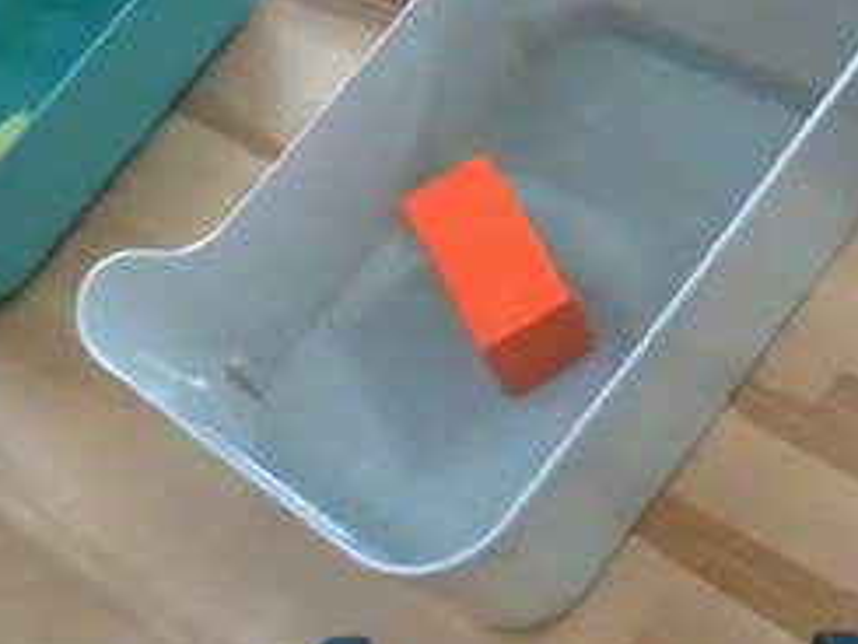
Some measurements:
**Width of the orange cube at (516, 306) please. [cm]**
The width of the orange cube at (516, 306) is 2.8 cm.

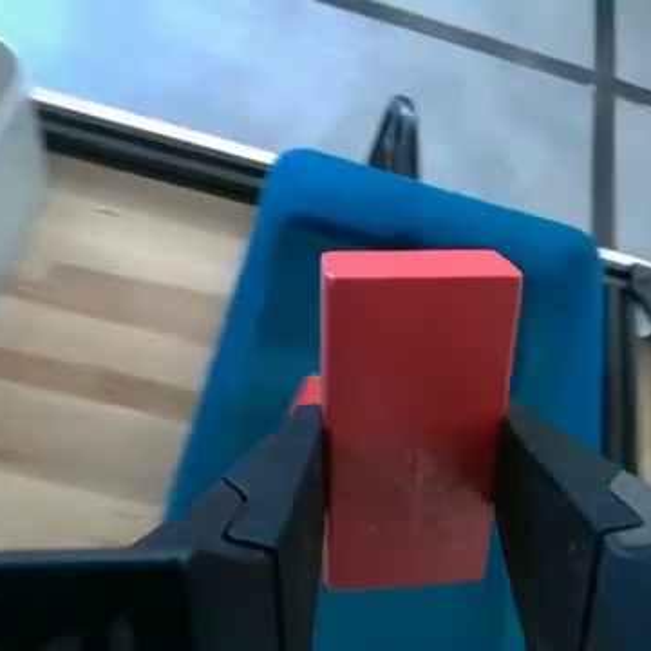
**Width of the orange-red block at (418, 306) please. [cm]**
The width of the orange-red block at (418, 306) is 2.8 cm.

